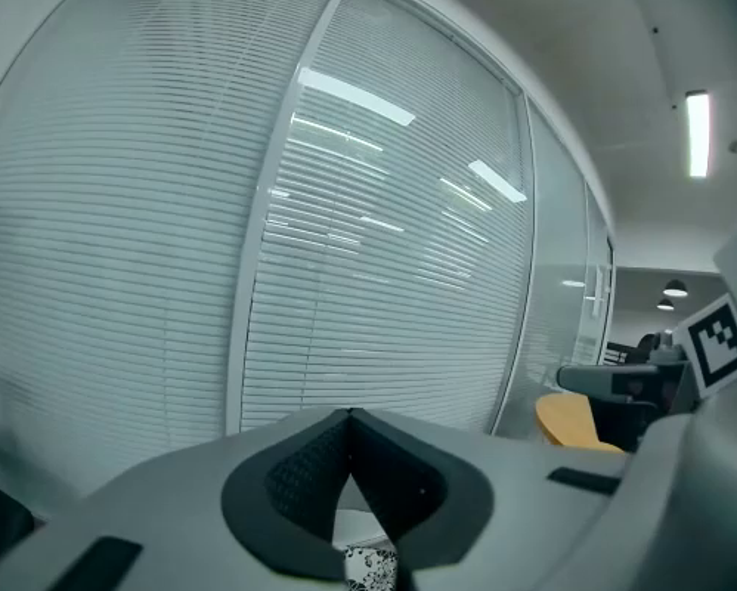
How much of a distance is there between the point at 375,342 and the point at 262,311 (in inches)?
11.89

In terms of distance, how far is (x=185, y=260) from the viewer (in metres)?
0.366

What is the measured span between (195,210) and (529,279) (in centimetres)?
122.0

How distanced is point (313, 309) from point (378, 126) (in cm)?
52.7

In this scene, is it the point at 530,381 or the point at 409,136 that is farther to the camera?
the point at 530,381

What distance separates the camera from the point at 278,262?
1.511ft

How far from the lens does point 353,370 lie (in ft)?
1.866

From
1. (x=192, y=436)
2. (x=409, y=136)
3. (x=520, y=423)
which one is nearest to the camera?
(x=192, y=436)

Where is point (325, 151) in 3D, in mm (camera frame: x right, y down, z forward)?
(-97, -351, 481)

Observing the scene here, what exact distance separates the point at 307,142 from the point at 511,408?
1.272 meters

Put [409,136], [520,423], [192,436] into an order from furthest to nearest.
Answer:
[520,423] → [409,136] → [192,436]

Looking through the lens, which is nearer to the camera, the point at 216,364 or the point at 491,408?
the point at 216,364

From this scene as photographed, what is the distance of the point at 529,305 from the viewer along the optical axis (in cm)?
91.0

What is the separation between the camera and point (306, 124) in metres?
0.451

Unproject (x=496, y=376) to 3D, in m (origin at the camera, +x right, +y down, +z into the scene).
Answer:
(0.560, 0.341, 0.876)

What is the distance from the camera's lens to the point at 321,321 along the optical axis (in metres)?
0.518

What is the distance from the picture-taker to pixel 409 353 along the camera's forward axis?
647 millimetres

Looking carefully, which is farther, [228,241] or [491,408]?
[491,408]

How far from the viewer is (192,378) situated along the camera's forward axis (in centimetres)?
38.8

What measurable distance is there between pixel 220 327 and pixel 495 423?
1136mm

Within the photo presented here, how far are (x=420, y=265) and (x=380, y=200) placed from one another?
213 millimetres

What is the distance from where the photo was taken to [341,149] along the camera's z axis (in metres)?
0.499

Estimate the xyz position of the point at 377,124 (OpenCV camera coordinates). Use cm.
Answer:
(3.4, -47.0, 53.3)
